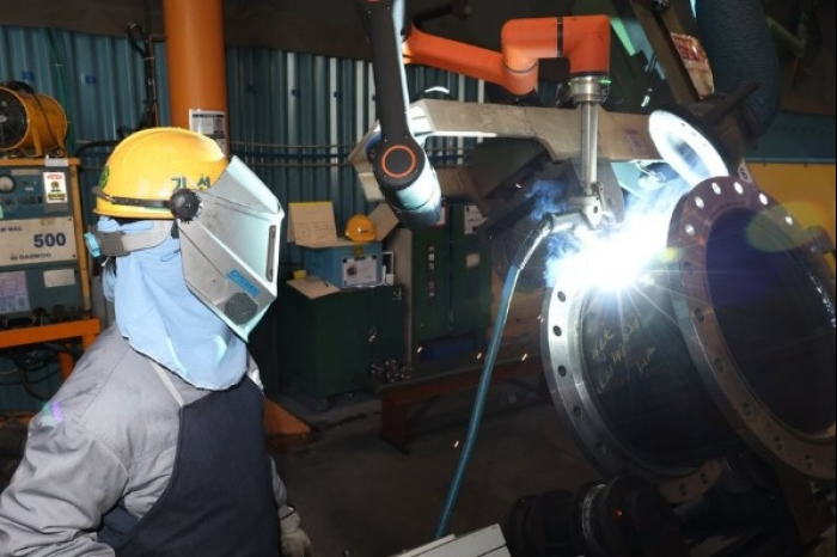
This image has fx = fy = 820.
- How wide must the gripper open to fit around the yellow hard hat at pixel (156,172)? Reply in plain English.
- Best guess: 0.21 m.
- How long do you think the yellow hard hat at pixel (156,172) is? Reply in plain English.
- Roughly 0.30 m at its longest.
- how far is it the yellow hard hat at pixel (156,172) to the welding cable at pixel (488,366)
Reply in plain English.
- I'd say 0.88 m.
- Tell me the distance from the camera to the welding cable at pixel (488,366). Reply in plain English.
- Its depth is about 1.90 m.
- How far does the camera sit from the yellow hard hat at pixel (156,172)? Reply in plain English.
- I'd say 1.87 m.
